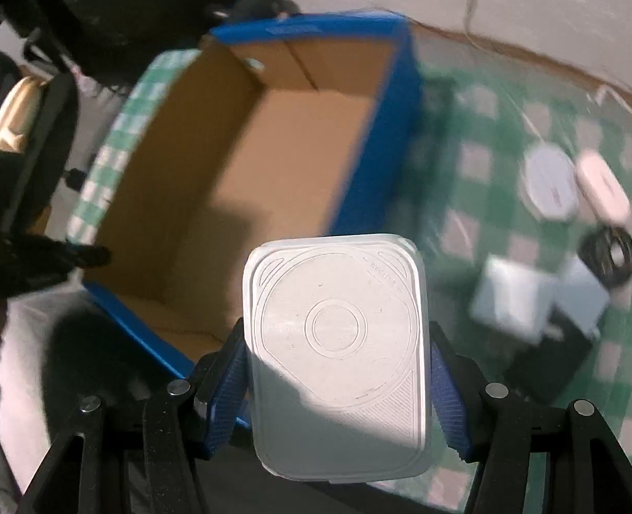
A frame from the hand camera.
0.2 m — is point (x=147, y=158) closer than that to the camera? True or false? false
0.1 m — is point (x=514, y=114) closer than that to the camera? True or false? false
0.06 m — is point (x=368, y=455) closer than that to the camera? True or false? false
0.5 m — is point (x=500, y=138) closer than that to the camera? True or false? true
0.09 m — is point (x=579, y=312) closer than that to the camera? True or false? false
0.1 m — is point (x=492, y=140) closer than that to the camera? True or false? false
